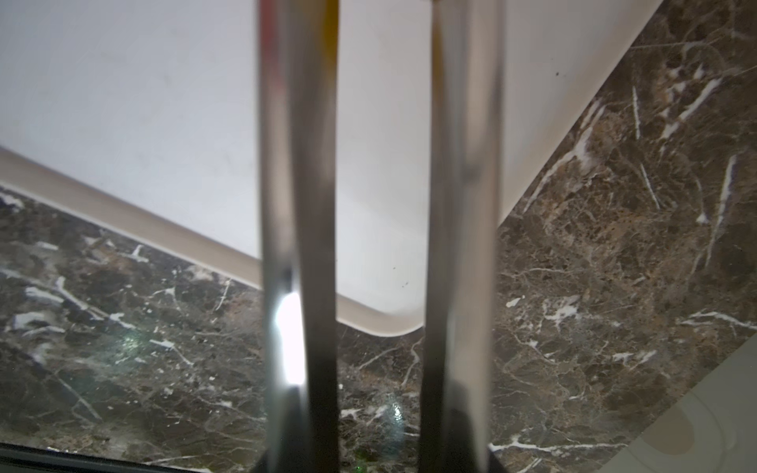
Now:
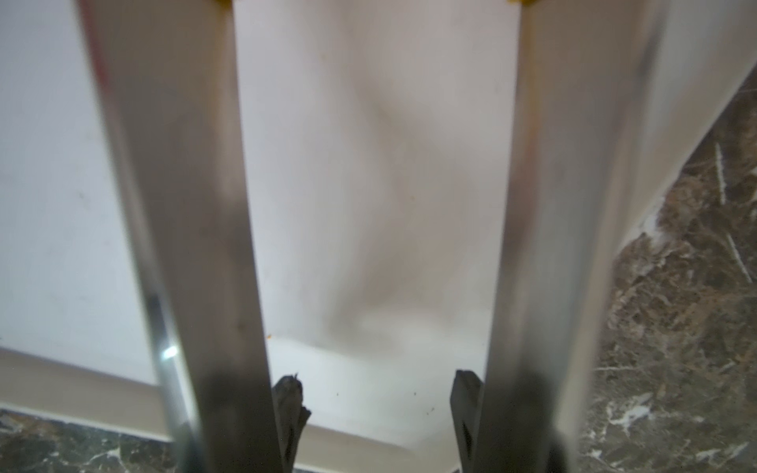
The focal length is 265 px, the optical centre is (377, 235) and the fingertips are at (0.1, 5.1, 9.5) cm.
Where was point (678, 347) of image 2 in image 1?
[600, 258]
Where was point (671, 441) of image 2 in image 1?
[593, 340]
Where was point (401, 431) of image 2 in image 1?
[382, 299]
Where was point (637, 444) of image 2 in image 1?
[566, 339]
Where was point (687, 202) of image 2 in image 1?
[609, 134]
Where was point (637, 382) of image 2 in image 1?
[567, 285]
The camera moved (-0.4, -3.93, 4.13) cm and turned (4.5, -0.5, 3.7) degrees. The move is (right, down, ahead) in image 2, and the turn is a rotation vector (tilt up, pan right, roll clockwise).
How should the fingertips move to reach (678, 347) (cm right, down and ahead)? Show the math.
In image 1: (600, 258)
Lens distortion: small
Corrected for the turn = (600, 258) rotated by (-4.5, 0.5, -3.7) degrees = (607, 265)
Disparity in y = 265 - 347 = -82 px
Pixels from centre = 265 - 235 = 30 px
Depth = (focal length * move down - pixels from centre * move ahead) / disparity = (265 * (-3.93) - 30 * 4.13) / (-82) = (-1041.45 - 123.9) / (-82) = -1165.35 / (-82) = 14.2 cm
Right of the camera ~ 16.2 cm
Down from the camera ~ 5.6 cm
Offset = (right, down, depth) - fingertips = (16.2, 5.6, 14.2) - (0.1, 5.1, 9.5) = (16.1, 0.5, 4.7) cm
Would closing now pinch that exact spot? no
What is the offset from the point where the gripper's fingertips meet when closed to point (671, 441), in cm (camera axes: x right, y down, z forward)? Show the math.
In image 1: (593, 340)
Lens distortion: small
Corrected for the turn = (593, 340) rotated by (-4.5, 0.5, -3.7) degrees = (611, 351)
Disparity in y = 351 - 441 = -90 px
Pixels from centre = 351 - 235 = 116 px
Depth = (focal length * move down - pixels from centre * move ahead) / disparity = (265 * (-3.93) - 116 * 4.13) / (-90) = (-1041.45 - 479.08) / (-90) = -1520.53 / (-90) = 16.9 cm
Right of the camera ~ 18.8 cm
Down from the camera ~ 12.3 cm
Offset = (right, down, depth) - fingertips = (18.8, 12.3, 16.9) - (0.1, 5.1, 9.5) = (18.7, 7.2, 7.4) cm
Would closing now pinch that exact spot? no
